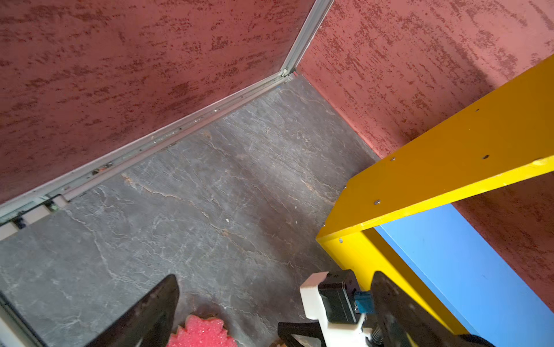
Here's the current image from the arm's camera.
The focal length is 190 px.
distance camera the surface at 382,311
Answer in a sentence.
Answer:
The surface at 382,311 appears at a camera distance of 8.5cm.
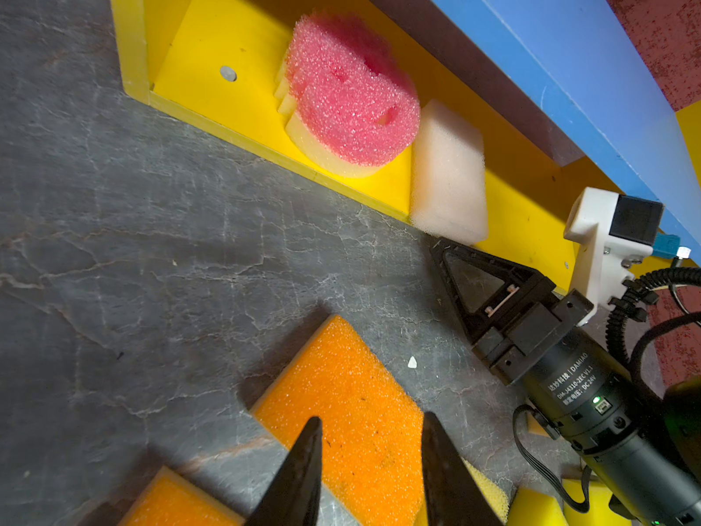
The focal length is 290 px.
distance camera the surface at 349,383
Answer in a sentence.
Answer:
The surface at 349,383 appears at a camera distance of 17.6cm.
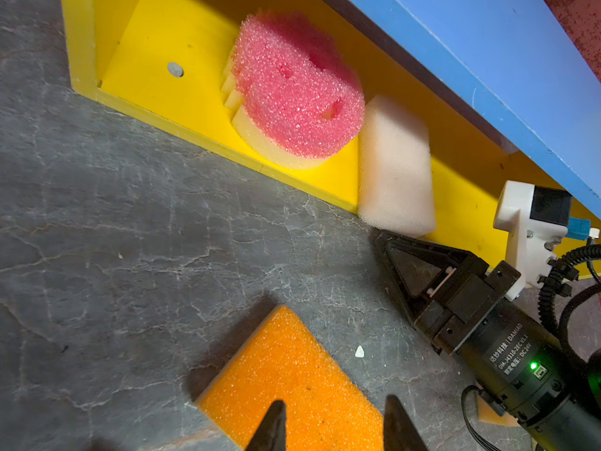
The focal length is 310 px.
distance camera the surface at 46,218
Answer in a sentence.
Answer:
The surface at 46,218 appears at a camera distance of 16.9cm.
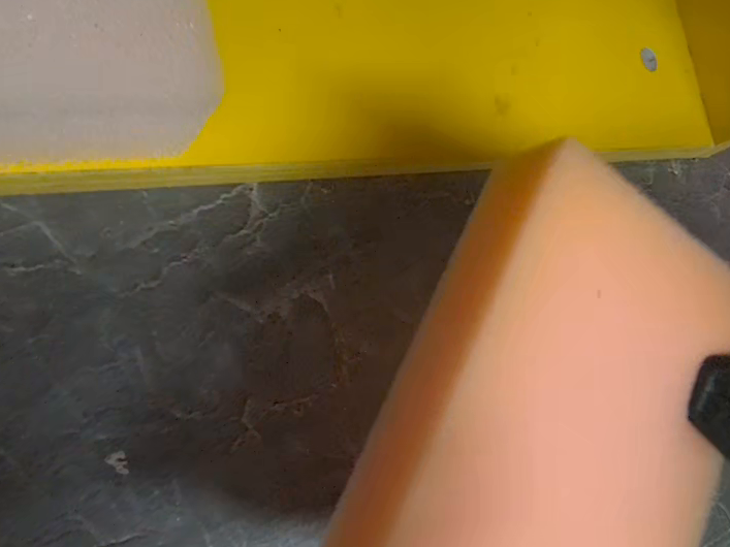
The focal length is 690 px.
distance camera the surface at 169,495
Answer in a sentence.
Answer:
The surface at 169,495 appears at a camera distance of 16.9cm.
